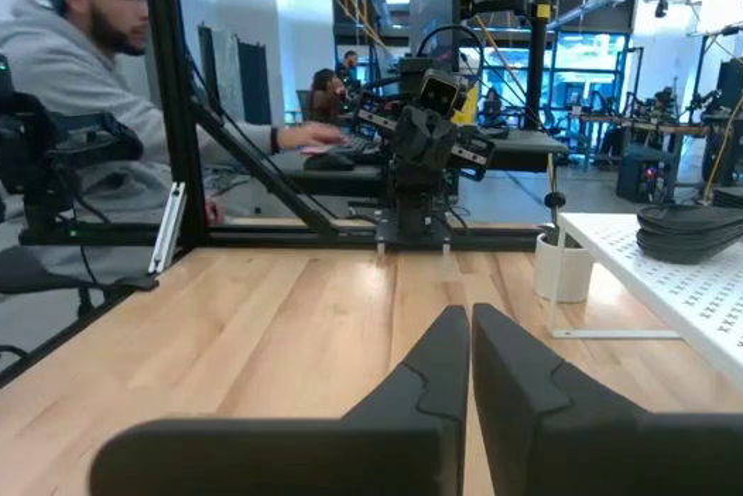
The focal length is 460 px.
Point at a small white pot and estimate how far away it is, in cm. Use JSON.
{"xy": [577, 276], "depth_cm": 57.7}
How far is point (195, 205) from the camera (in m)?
0.732
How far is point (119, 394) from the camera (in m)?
0.390
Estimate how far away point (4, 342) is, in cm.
43.2
